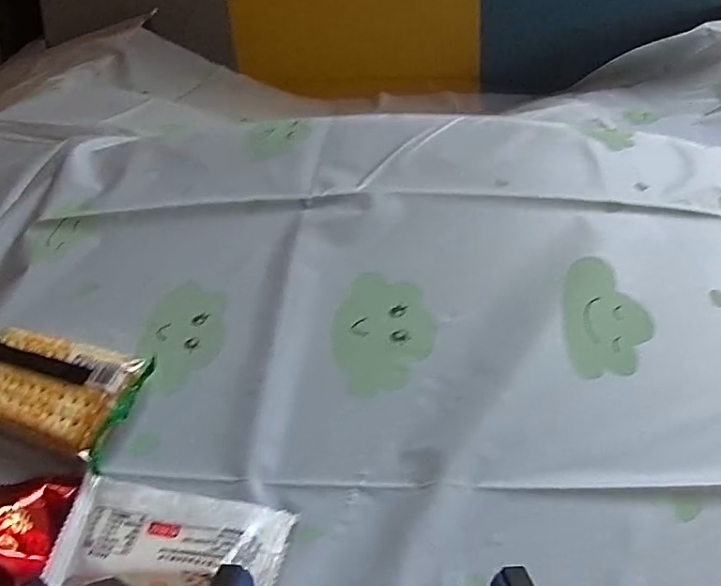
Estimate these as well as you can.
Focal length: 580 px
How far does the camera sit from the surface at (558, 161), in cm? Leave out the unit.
32.5

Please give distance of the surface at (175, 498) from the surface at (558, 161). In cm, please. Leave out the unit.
27.4

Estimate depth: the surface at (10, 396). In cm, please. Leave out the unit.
22.2

